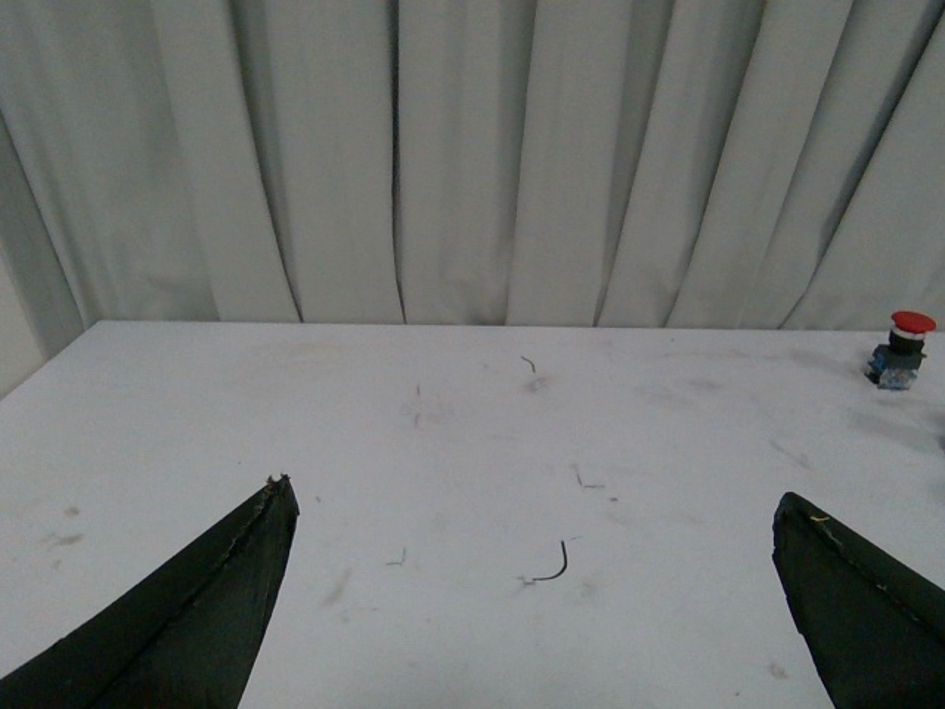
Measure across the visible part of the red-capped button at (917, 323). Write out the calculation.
Real size ≈ 3.7 cm
Endpoints: (895, 323), (935, 323)
Size in pixels = 935 − 895 = 40 px
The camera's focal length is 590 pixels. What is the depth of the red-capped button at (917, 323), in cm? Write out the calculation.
Distance from the camera = focal length × real size ÷ size in pixels = 590 × 3.7 ÷ 40 = 54.6 cm
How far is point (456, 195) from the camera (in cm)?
60.2
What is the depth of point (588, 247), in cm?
63.0
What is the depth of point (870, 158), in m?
0.58
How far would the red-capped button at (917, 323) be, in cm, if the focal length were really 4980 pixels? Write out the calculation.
Distance from the camera = focal length × real size ÷ size in pixels = 4980 × 3.7 ÷ 40 = 460.6 cm
